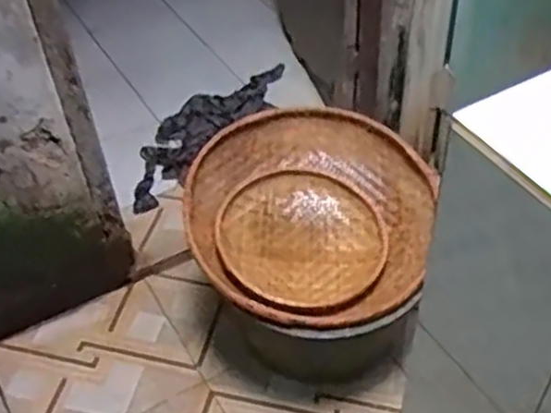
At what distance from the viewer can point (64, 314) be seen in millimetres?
1780

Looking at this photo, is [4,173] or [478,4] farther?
[478,4]

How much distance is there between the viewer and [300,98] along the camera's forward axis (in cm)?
249.6

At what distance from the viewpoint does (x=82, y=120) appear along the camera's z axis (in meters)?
1.457

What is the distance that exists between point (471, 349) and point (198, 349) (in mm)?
845

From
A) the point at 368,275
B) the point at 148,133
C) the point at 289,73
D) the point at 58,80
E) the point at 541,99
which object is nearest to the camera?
the point at 541,99

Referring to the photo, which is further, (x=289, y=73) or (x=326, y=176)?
(x=289, y=73)

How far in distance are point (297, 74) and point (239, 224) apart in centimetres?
97.7

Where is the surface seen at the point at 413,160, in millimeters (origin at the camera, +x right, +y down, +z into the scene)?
(328, -108, 1683)

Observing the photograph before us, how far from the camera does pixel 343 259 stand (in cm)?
159.1

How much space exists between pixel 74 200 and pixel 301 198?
513 millimetres

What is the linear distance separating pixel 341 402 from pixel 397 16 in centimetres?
96.5

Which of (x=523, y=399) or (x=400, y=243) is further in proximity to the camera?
(x=400, y=243)

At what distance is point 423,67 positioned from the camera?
188.9cm

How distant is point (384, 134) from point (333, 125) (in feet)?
0.410

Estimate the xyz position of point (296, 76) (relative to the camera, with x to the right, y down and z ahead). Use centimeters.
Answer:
(7.3, -44.1, 244.6)

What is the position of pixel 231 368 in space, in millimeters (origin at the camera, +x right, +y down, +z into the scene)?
(-103, 385, 1684)

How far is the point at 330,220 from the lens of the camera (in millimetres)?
1651

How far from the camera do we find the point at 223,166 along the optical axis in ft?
5.496

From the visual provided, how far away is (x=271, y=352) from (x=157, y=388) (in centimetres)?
27.6

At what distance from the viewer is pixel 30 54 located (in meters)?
1.349

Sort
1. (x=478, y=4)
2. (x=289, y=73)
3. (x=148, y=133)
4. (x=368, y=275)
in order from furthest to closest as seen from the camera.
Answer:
1. (x=289, y=73)
2. (x=148, y=133)
3. (x=478, y=4)
4. (x=368, y=275)

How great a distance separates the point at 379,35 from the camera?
6.343 ft
